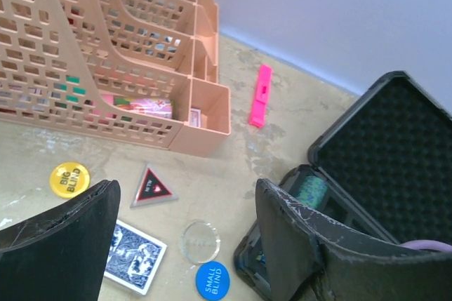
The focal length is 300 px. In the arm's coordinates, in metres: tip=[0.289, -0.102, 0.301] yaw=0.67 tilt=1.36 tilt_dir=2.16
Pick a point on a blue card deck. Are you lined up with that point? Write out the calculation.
Blue card deck: at (137, 251)
Spot straight below the gripper: (111, 258)
Offset right in the picture: about 0.029 m
Offset up in the picture: about 0.008 m
Picture right, in the arm's axes = (cos(yaw), sin(yaw)) = (cos(0.67), sin(0.67)) = (0.784, 0.621)
Picture up, in the arm's axes = (-sin(yaw), cos(yaw)) = (-0.621, 0.784)
Move = offset right * picture right + offset up * picture up = 0.029 * (0.784, 0.621) + 0.008 * (-0.621, 0.784) = (0.018, 0.024) m
Target = tip + move = (0.289, -0.102) + (0.018, 0.024) = (0.307, -0.078) m
Distance to move = sqrt(0.018^2 + 0.024^2) = 0.030 m
Lined up (within 0.02 m)? 0.030 >= 0.02, so no
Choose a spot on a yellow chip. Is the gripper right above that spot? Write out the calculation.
Yellow chip: at (70, 176)
Spot straight below the gripper: (111, 258)
Offset right in the picture: about -0.068 m
Offset up in the picture: about 0.099 m
Picture right, in the arm's axes = (cos(yaw), sin(yaw)) = (cos(0.67), sin(0.67)) = (0.784, 0.621)
Picture up, in the arm's axes = (-sin(yaw), cos(yaw)) = (-0.621, 0.784)
Move = offset right * picture right + offset up * picture up = -0.068 * (0.784, 0.621) + 0.099 * (-0.621, 0.784) = (-0.115, 0.035) m
Target = tip + move = (0.289, -0.102) + (-0.115, 0.035) = (0.174, -0.067) m
Distance to move = sqrt((-0.115)^2 + 0.035^2) = 0.120 m
Lined up (within 0.02 m)? 0.120 >= 0.02, so no
